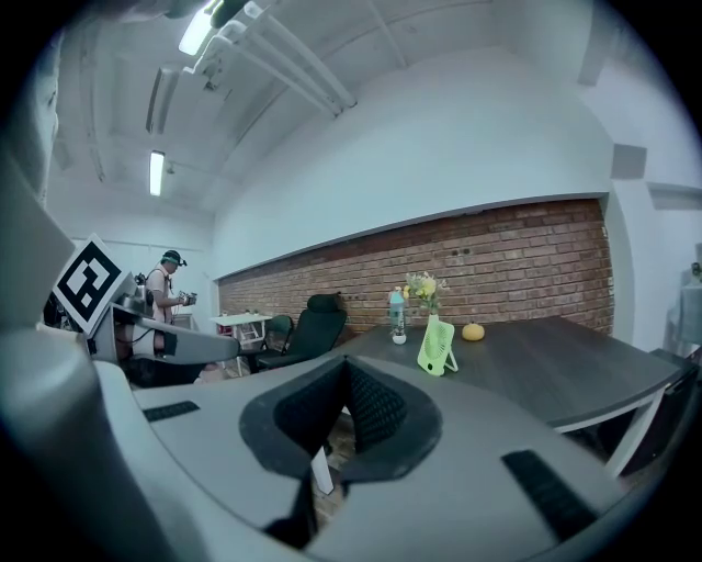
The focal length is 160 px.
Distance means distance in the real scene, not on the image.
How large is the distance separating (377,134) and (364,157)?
235 millimetres

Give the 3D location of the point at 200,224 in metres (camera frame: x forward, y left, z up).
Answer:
(3.106, 3.629, 1.283)

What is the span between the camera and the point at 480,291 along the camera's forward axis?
838mm

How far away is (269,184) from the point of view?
187.8 cm

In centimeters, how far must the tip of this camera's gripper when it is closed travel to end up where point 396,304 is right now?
76.7

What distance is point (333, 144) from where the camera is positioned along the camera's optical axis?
1.30 metres

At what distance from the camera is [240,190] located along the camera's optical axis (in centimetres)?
246.6

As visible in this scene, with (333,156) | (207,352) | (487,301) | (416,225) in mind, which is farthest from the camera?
(333,156)

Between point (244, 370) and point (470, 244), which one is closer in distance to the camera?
point (470, 244)

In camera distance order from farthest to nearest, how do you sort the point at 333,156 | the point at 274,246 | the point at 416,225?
the point at 274,246 > the point at 333,156 > the point at 416,225

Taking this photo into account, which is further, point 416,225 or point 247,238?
point 247,238

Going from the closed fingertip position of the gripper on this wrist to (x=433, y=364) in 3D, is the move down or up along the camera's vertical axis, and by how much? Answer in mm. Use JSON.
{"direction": "down", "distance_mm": 214}

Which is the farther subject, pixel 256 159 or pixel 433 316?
pixel 256 159

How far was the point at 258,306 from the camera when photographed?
85.57 inches

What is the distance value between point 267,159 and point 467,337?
3001 millimetres

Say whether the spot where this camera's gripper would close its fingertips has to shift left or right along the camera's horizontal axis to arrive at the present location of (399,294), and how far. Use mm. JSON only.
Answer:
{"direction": "right", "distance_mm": 266}

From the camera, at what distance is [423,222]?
103.2cm

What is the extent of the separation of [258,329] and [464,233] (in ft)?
7.43

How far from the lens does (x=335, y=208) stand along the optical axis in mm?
1272

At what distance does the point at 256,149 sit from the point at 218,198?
1738mm

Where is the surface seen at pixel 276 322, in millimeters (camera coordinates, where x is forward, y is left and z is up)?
(1767, 832, -512)

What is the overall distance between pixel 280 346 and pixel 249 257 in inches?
49.48

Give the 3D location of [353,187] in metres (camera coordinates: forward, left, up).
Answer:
(1.180, -0.029, 0.693)

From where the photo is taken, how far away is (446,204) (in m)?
0.83

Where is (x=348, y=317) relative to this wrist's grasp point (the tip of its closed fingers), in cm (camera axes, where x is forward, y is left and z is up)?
(123.5, 0.7, -28.1)

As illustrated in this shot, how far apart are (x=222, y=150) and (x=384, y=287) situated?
2967 mm

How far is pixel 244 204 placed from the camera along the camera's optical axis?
2310 millimetres
